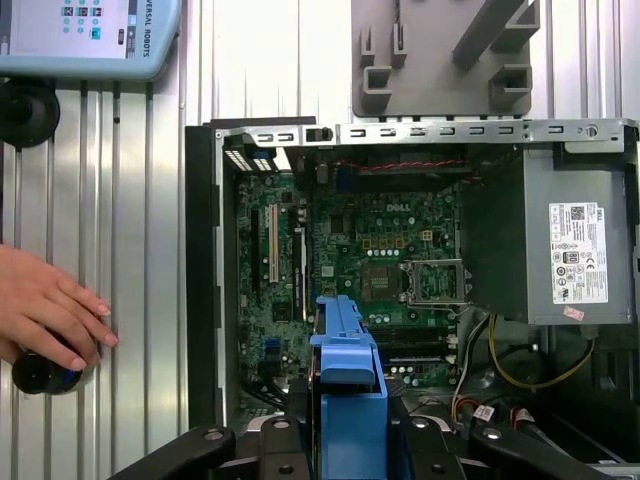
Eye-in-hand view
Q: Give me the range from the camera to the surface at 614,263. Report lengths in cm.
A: 30.2cm
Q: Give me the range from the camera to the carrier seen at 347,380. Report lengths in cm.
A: 12.9cm
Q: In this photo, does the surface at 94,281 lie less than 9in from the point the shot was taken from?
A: No
